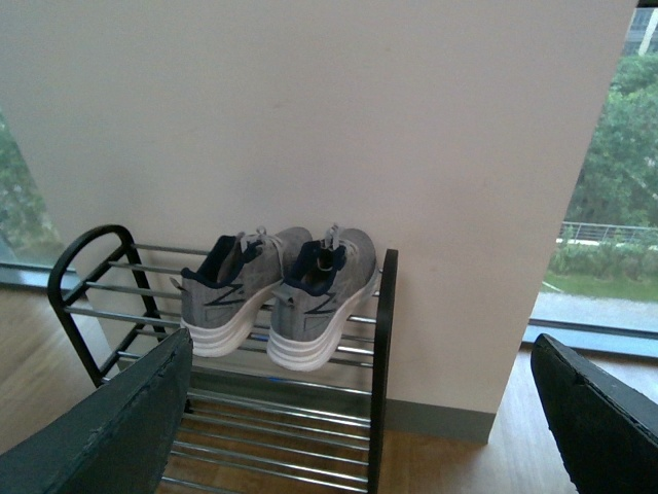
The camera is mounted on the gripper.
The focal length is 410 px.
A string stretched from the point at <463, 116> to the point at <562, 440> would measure 0.50 m.
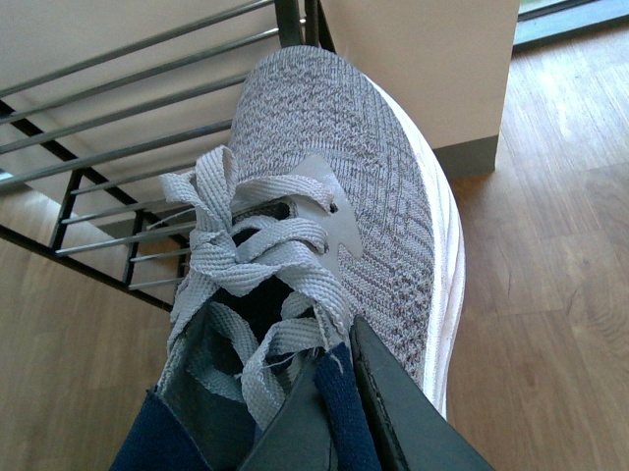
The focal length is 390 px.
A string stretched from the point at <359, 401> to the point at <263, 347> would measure 0.03 m.
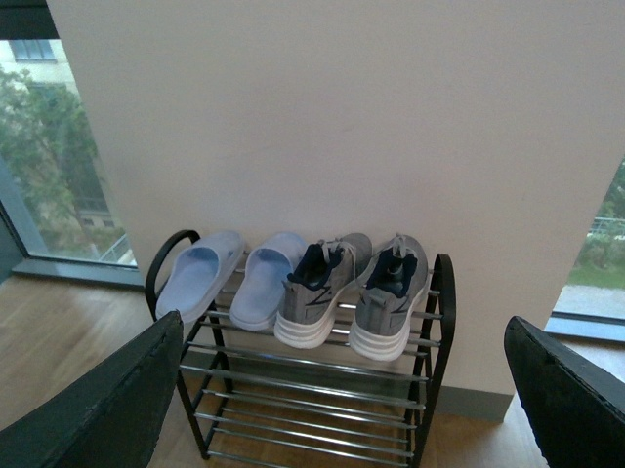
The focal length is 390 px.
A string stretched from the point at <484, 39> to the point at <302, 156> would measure 0.29 m.
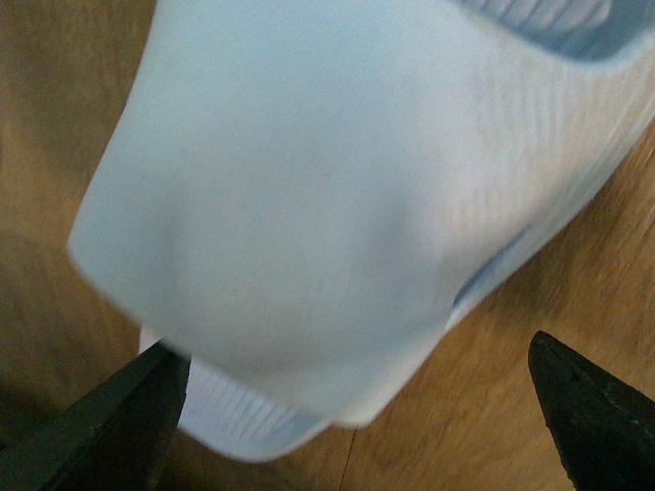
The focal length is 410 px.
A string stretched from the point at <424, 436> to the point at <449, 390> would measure 0.03 m.
